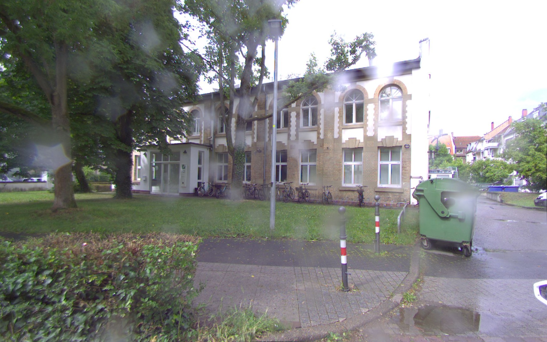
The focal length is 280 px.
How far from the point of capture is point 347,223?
294 inches

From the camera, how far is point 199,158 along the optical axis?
2188cm

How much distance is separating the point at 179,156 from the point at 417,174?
1588 cm

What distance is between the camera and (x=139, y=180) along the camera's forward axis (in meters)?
23.0

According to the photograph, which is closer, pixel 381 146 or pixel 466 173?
pixel 381 146

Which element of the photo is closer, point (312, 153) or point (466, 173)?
point (312, 153)

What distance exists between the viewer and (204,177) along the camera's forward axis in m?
21.8

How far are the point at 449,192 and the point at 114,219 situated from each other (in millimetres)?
7973

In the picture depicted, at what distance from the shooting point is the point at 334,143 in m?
17.4

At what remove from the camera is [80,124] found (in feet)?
40.5

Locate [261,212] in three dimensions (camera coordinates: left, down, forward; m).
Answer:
(0.46, 1.21, 8.94)

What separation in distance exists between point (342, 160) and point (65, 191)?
1390 cm

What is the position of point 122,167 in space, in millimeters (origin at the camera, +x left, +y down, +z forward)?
(8504, -312, 15593)

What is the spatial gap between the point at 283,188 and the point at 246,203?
18.9ft

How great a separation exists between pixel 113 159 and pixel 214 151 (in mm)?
7857

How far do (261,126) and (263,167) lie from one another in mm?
2834

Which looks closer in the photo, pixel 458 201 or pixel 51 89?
pixel 458 201

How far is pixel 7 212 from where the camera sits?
7667mm

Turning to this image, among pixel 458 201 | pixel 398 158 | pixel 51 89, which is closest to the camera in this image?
pixel 458 201

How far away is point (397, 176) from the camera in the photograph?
52.7ft

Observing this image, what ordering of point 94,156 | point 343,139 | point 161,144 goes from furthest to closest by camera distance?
point 343,139, point 161,144, point 94,156

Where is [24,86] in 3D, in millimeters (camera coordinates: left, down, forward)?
(12849, -4260, 14367)

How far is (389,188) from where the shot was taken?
52.0 ft
